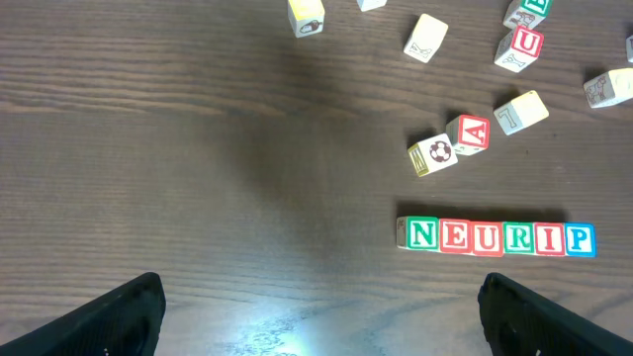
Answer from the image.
Now find how far the surface at (x=112, y=279) is from the surface at (x=196, y=332). -> Roughly 9.0 cm
Give me the depth of the surface at (x=242, y=314). -> Roughly 29.1 cm
camera to the surface at (x=368, y=66) distance pls -> Roughly 34.1 cm
camera to the surface at (x=196, y=332) distance pls -> Roughly 28.6 cm
